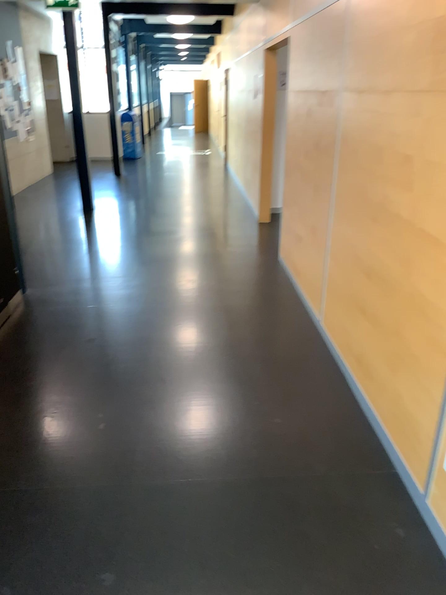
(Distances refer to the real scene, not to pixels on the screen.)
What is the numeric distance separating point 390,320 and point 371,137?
34.9 inches

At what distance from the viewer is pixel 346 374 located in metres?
2.89

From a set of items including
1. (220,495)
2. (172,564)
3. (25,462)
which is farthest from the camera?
(25,462)

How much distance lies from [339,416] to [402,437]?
0.48m

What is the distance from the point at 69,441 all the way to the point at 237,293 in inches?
82.3

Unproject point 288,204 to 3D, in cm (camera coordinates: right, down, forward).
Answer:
(57, -74, 424)

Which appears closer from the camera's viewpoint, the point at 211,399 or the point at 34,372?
the point at 211,399

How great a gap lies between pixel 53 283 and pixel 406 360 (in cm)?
320

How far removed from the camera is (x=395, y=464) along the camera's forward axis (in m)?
2.18

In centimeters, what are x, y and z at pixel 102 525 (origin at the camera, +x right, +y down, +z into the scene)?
(-46, 90, 191)

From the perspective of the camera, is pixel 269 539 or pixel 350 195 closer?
pixel 269 539

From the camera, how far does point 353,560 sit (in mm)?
1776

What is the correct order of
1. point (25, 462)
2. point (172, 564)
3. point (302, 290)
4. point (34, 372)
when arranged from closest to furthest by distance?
point (172, 564) → point (25, 462) → point (34, 372) → point (302, 290)

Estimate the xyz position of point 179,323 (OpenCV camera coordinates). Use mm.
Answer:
(-314, 234, 3605)

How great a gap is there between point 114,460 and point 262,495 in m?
0.69

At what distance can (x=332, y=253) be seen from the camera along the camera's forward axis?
310 centimetres

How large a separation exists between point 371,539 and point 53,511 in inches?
48.8

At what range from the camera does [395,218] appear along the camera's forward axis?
7.00 ft

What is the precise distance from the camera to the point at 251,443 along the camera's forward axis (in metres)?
2.36

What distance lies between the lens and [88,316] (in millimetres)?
3707

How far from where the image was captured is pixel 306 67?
3631 mm

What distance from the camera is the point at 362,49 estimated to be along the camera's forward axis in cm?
245

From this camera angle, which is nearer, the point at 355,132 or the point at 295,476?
the point at 295,476
